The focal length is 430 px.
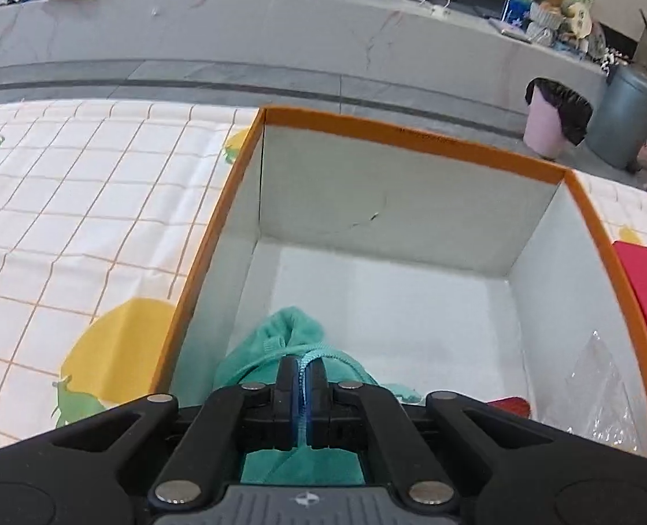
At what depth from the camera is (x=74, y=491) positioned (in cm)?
5.2

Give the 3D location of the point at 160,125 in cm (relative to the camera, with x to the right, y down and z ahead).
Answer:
(-16.8, -14.3, 41.1)

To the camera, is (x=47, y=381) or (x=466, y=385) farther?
(x=466, y=385)

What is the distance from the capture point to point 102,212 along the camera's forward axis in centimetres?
32.0

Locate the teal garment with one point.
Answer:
[284,341]

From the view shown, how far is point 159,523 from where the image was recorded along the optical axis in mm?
51

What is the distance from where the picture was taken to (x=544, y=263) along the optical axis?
270 millimetres

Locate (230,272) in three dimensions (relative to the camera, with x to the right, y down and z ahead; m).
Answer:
(-0.051, 0.005, 0.232)

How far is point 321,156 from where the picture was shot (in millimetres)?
267

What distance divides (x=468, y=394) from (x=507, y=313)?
8.1 cm

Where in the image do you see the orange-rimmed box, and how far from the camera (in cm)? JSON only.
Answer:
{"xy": [420, 141], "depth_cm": 25.4}

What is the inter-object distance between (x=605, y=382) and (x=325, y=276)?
0.656 ft

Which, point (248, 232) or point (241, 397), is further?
point (248, 232)

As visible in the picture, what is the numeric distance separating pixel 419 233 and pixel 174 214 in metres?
0.190

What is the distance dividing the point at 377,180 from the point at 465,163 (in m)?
0.059

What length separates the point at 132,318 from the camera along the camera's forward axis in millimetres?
261

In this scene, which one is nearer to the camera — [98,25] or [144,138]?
[144,138]

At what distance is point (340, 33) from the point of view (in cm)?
139.4

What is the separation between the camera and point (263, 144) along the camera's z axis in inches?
10.34

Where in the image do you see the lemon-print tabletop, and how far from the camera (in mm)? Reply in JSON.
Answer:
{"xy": [15, 225], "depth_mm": 298}
